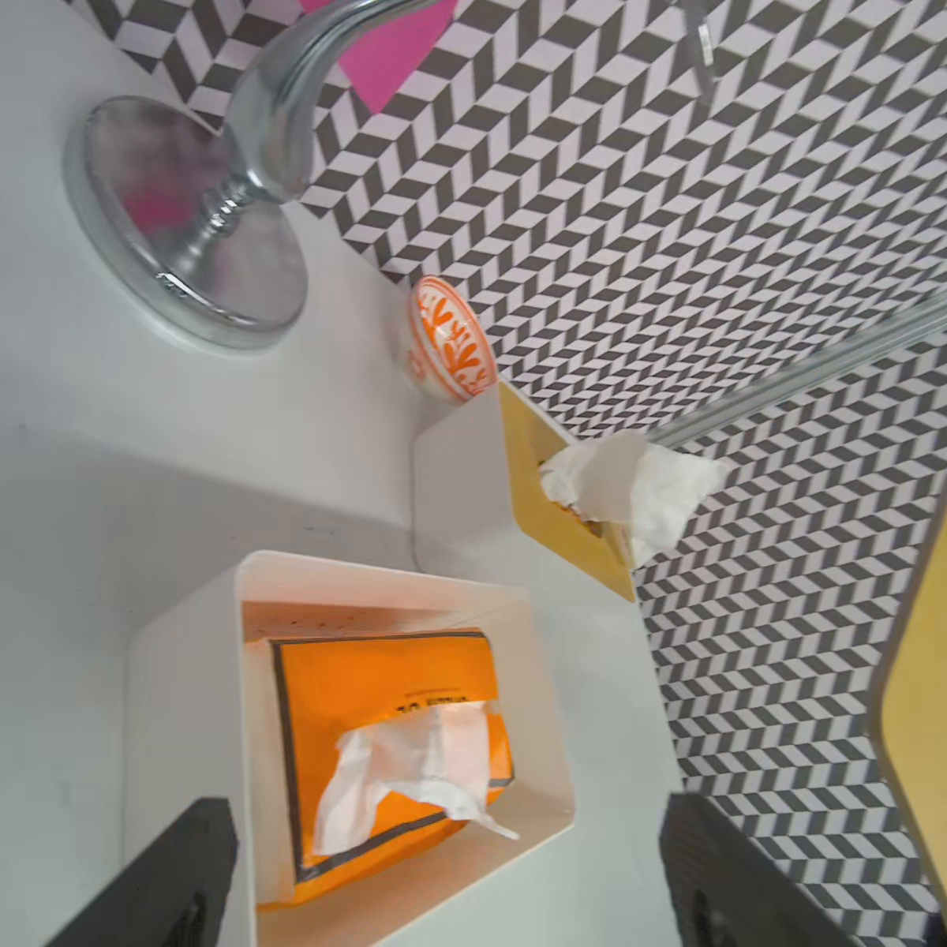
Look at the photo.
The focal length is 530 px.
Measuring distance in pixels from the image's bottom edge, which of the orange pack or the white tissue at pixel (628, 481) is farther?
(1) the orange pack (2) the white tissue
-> 2
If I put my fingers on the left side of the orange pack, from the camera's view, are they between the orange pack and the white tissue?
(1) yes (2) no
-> 2
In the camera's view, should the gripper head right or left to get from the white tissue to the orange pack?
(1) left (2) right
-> 1
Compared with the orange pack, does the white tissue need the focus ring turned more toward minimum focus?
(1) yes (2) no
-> 2
